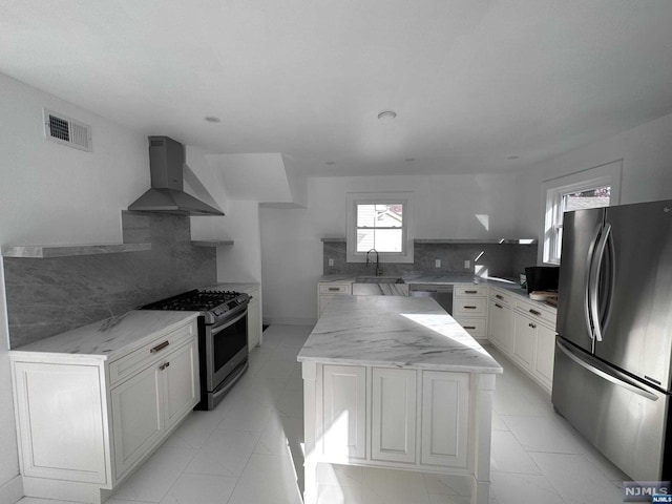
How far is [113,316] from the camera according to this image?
2197mm

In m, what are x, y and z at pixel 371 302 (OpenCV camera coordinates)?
(0.33, 0.48, 2.54)

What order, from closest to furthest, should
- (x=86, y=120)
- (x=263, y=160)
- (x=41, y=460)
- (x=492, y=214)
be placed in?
1. (x=41, y=460)
2. (x=86, y=120)
3. (x=263, y=160)
4. (x=492, y=214)

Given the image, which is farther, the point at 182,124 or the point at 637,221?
the point at 182,124

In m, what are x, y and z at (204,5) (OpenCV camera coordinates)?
(-0.52, -0.98, 1.08)

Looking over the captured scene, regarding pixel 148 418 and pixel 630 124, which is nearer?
pixel 148 418

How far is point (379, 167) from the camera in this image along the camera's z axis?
12.7ft

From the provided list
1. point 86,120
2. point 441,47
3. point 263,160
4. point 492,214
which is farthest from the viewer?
point 492,214

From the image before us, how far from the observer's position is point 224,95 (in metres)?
1.80

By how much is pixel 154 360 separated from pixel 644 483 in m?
3.15

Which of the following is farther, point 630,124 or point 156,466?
point 630,124

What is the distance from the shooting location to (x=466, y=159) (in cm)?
341

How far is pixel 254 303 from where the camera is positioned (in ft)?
12.0

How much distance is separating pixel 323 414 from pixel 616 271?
2075 millimetres

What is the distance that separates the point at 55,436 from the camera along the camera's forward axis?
1601 mm

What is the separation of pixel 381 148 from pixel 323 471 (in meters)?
2.90

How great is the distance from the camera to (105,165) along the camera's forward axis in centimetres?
219

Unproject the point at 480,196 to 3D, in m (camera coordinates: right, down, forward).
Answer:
(2.31, -0.88, 4.36)

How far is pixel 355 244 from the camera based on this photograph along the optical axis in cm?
461

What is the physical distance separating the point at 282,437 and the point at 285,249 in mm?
3038

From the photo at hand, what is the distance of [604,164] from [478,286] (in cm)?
183

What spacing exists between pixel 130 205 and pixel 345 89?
6.94ft

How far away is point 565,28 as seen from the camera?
1.21 metres
